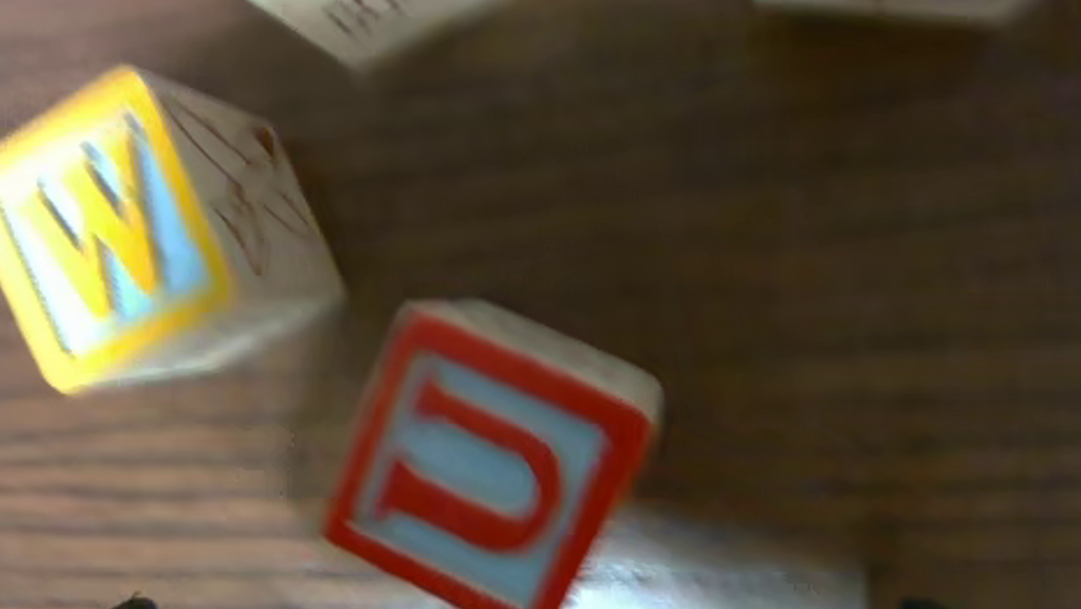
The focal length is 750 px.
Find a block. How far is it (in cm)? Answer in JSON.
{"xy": [140, 214], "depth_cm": 8.9}
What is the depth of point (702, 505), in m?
0.11
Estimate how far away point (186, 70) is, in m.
0.12
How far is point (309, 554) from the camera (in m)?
0.12
